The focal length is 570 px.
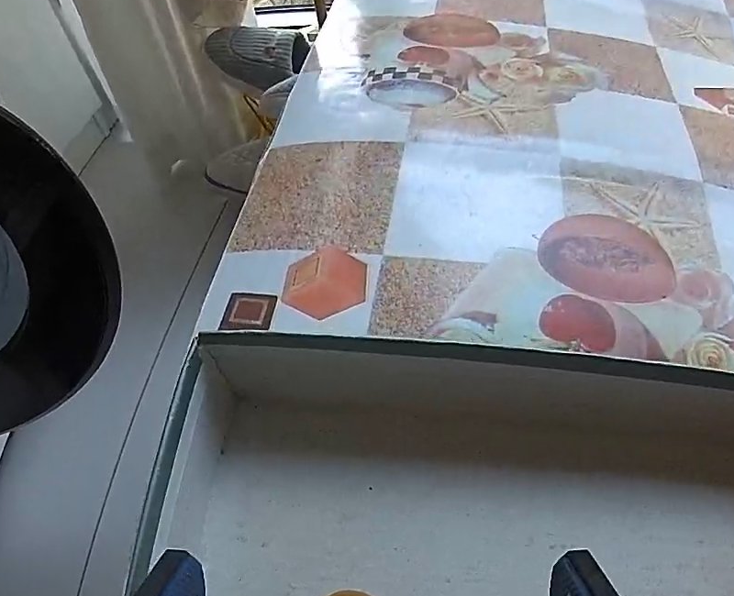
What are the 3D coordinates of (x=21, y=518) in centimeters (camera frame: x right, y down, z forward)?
(-54.6, 31.7, 71.6)

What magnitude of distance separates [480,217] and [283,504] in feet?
0.42

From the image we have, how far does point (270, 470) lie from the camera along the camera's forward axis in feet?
0.53

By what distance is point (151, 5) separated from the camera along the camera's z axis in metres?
0.79

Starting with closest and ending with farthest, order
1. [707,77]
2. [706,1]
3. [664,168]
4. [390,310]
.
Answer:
[390,310] → [664,168] → [707,77] → [706,1]

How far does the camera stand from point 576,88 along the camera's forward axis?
0.848 ft

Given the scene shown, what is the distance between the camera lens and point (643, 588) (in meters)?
0.13

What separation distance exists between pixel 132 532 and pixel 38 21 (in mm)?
976

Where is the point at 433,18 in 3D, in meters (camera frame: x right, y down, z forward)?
(0.038, -0.169, 0.308)

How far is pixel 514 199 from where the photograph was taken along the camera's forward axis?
0.22 metres

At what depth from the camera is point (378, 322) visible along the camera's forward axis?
0.19 m

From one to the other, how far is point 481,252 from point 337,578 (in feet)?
0.40

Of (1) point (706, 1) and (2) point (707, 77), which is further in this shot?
(1) point (706, 1)

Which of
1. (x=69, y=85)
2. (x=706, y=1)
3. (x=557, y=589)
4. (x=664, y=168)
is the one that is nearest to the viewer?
(x=557, y=589)

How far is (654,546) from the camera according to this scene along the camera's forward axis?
136 millimetres

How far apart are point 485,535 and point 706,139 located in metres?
0.22

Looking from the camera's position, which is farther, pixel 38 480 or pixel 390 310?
pixel 38 480

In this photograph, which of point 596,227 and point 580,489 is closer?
point 580,489

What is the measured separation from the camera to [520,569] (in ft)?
0.45

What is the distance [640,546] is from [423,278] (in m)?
0.12

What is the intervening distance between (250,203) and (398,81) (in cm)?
10.1

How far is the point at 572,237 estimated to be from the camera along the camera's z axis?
0.20 metres

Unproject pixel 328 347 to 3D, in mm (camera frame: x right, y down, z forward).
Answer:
(-10, 13, 150)
